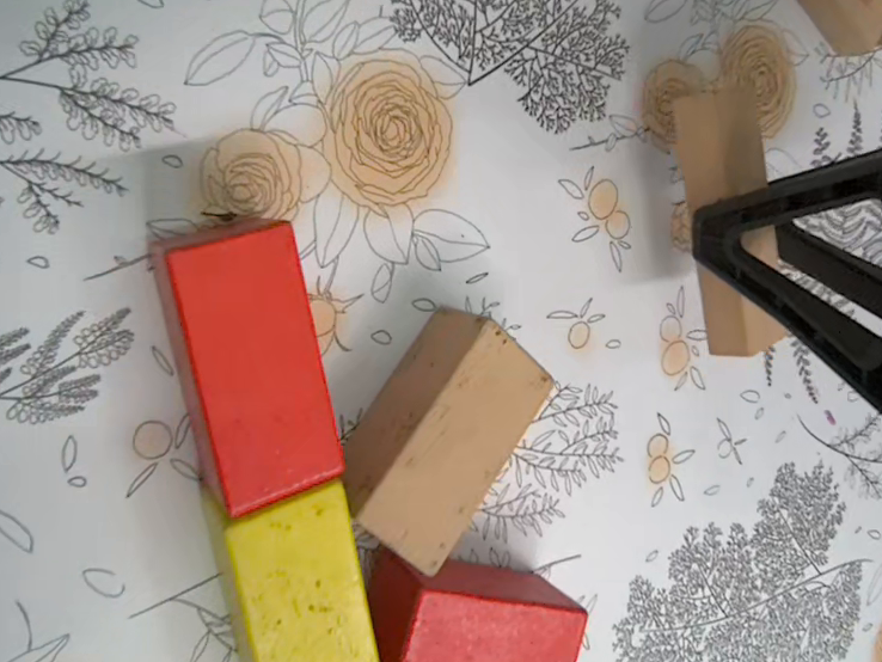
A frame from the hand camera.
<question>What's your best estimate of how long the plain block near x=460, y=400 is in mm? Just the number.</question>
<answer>59</answer>
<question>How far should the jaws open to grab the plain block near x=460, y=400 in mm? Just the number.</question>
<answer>38</answer>
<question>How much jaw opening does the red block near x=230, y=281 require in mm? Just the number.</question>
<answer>31</answer>
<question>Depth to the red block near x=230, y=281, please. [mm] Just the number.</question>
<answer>181</answer>
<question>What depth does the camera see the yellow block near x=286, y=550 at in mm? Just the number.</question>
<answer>190</answer>
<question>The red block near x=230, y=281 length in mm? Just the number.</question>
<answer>61</answer>
